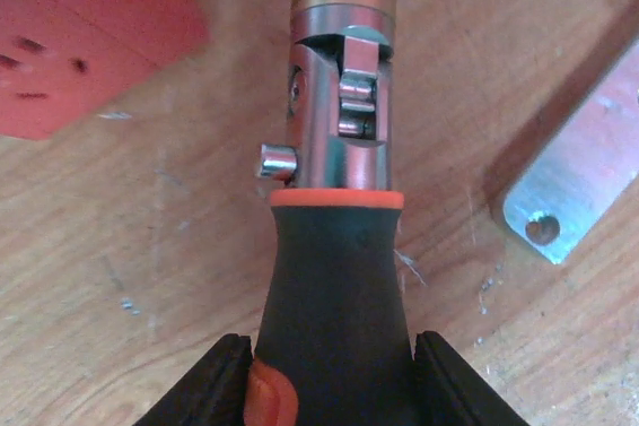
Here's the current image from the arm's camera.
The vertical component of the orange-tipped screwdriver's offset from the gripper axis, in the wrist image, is 2.8 centimetres up.
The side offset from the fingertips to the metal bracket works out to 6.4 centimetres right.
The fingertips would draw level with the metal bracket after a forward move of 2.8 centimetres.
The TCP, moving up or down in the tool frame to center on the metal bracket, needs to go 3.6 centimetres up.
